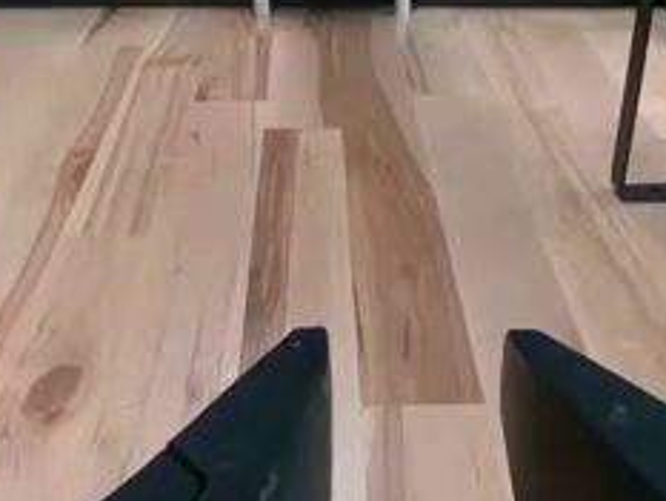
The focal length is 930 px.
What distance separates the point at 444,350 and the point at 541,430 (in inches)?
10.74

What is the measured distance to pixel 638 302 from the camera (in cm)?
38.9

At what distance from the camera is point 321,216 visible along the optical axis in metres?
0.449

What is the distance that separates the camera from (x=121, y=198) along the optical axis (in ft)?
1.514

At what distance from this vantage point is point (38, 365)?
0.353 metres

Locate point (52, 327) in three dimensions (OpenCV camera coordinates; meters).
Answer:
(-0.112, 0.031, 0.372)

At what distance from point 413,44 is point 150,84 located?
0.191 metres

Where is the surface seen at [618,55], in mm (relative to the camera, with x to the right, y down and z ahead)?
(197, -135, 634)

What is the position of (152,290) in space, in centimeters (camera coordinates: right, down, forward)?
(-7.6, 1.7, 39.4)

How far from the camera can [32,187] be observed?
47.2cm

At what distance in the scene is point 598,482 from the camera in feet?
0.254

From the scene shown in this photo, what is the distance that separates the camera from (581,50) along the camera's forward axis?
0.646m

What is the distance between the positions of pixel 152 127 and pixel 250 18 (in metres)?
0.205

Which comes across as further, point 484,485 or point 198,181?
point 198,181

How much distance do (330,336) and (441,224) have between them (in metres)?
0.101

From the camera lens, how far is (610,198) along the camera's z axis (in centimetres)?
46.4

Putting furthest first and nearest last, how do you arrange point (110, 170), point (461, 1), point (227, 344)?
point (461, 1) > point (110, 170) > point (227, 344)

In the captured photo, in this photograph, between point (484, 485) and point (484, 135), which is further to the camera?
point (484, 135)

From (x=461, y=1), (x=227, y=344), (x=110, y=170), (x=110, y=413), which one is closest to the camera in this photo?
(x=110, y=413)

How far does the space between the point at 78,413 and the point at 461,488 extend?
0.444ft

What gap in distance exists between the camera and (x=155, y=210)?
0.453m

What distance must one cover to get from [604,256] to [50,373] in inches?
9.56

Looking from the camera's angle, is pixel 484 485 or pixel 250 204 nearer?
pixel 484 485
